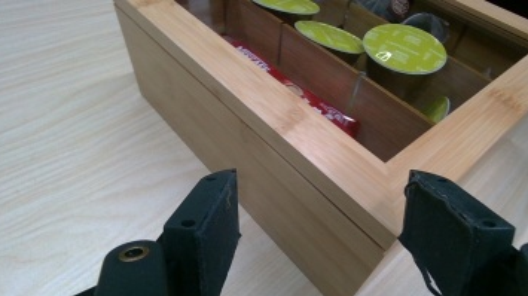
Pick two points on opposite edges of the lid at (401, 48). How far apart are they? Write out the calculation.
Actual size ≈ 5.3 cm
Opposite edges: (363, 39), (445, 59)
Apparent size = √((445 - 363)² + (59 - 39)²) = 84 px
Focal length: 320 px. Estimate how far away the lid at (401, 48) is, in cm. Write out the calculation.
Depth = focal length · actual size / apparent size = 320 · 5.3 / 84 = 20.2 cm
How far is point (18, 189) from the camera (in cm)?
20.1
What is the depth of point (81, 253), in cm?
18.1
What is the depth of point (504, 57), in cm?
24.4
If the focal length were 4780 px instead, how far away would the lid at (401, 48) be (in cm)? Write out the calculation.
Depth = focal length · actual size / apparent size = 4780 · 5.3 / 84 = 301.6 cm
